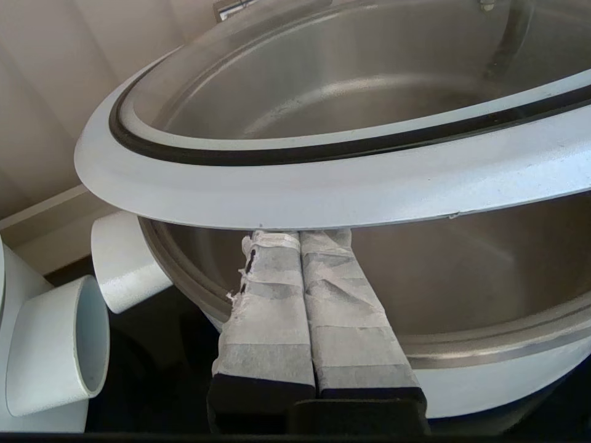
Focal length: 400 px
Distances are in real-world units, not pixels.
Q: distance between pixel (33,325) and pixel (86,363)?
1.5 inches
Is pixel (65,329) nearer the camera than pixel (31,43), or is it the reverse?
pixel (65,329)
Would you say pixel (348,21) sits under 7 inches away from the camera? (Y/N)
N
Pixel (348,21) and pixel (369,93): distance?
2.5 inches
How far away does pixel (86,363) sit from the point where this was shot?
8.2 inches
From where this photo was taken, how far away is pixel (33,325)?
8.4 inches
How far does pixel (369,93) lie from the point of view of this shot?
14.7 inches
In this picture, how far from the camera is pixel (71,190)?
15.9 inches
